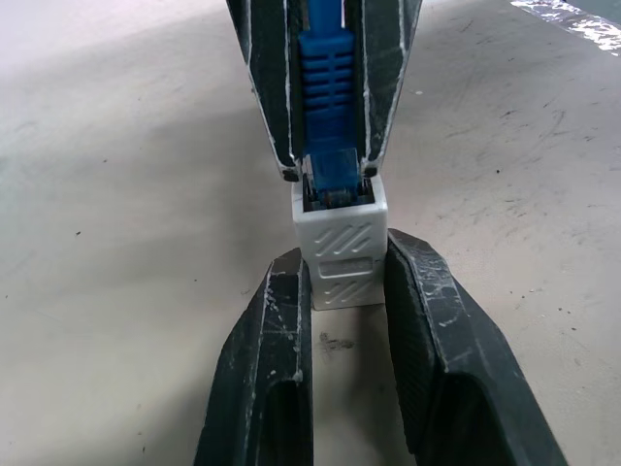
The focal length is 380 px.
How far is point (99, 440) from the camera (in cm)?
8.6
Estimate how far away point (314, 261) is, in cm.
8.6
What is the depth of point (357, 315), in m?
0.098
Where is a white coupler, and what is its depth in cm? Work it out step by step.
Location: (340, 255)
Edges: (300, 248), (386, 239)
Span in the image = √((386 - 300)² + (248 - 239)²) = 86 px
Real span ≈ 1.9 cm
Depth = focal length · real span / span in the image = 380 · 1.9 / 86 = 8.4 cm
